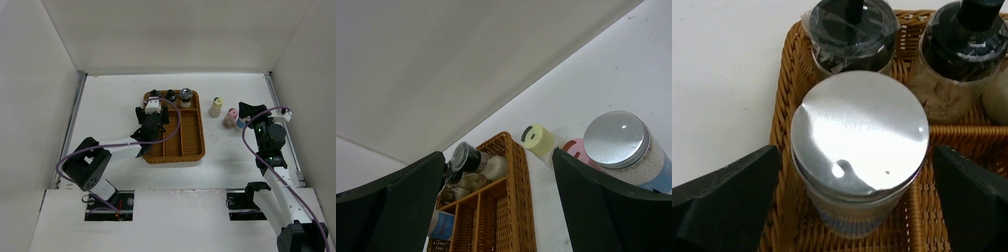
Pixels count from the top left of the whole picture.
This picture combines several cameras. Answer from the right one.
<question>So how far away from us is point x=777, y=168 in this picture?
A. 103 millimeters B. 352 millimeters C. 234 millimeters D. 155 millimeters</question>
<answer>D</answer>
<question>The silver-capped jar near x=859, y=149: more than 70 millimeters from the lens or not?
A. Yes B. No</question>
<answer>A</answer>
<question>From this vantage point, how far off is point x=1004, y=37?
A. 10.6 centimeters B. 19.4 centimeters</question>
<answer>B</answer>
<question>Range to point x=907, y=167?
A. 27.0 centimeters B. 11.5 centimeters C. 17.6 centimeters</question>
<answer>B</answer>
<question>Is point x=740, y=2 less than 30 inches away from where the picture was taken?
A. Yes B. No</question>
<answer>A</answer>
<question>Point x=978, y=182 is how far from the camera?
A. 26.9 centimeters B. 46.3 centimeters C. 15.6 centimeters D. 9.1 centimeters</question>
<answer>D</answer>
